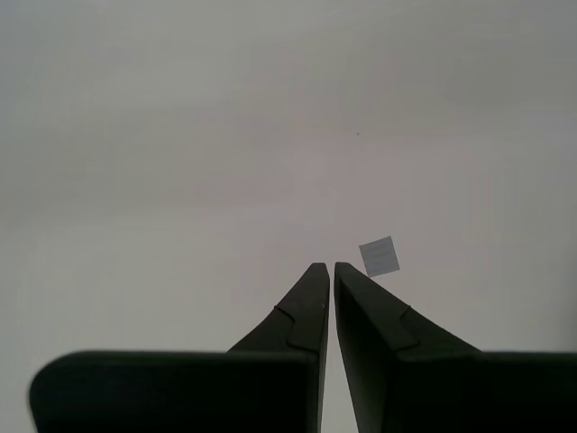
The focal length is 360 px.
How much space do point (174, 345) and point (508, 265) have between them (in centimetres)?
23.9

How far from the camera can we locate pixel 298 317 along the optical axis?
0.068 m

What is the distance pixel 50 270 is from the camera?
9.69 inches

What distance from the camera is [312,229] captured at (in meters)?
0.253

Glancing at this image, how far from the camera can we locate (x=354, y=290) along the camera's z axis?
3.23 inches

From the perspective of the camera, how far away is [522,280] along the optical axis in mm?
247

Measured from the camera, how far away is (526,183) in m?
0.259

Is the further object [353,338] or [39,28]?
[39,28]

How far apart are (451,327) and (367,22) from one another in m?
0.235

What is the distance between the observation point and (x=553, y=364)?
3.4 centimetres

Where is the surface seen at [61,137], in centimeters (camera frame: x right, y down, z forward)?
(-17.4, -6.1, 26.1)

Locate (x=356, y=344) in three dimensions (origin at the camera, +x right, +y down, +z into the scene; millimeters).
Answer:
(13, 27, 77)

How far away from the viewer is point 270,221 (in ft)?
0.834

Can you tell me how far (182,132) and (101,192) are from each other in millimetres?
74

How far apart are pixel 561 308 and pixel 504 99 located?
0.156 meters

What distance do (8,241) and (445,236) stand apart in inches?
12.24

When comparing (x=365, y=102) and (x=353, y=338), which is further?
(x=365, y=102)

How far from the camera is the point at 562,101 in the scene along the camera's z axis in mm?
266

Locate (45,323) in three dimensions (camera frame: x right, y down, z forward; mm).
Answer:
(-171, 71, 239)

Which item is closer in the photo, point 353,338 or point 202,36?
point 353,338

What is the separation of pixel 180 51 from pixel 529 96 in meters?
0.269
